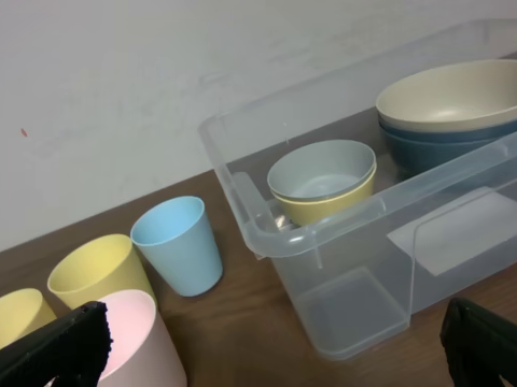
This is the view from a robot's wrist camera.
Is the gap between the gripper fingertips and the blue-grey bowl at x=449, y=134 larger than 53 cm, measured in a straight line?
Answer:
no
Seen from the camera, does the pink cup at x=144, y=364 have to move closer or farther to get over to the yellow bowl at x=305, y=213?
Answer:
farther
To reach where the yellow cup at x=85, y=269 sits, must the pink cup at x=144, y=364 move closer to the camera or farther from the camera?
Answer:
farther
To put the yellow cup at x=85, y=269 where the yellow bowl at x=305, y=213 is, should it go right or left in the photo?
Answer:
right
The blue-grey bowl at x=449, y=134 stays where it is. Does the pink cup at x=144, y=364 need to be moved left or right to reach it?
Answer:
right
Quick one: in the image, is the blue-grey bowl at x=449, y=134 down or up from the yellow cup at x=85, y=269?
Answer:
up
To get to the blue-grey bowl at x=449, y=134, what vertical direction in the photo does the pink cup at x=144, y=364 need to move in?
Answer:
up
